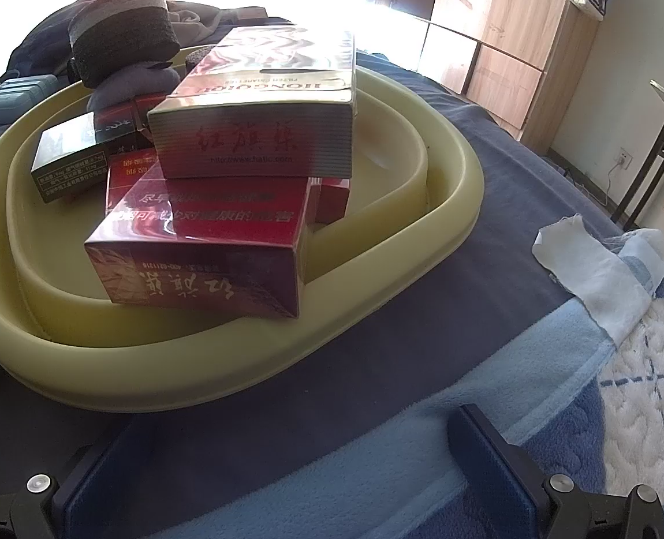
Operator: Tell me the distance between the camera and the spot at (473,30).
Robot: 1582 mm
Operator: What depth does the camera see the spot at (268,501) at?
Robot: 113 mm
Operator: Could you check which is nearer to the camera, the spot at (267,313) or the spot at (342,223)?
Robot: the spot at (267,313)
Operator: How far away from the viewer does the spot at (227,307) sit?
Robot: 104 mm
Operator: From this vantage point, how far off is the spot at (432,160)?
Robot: 204 mm
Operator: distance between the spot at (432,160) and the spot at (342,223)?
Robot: 95 mm
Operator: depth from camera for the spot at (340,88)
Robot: 98 mm
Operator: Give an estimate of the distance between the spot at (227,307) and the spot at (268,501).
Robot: 76 mm
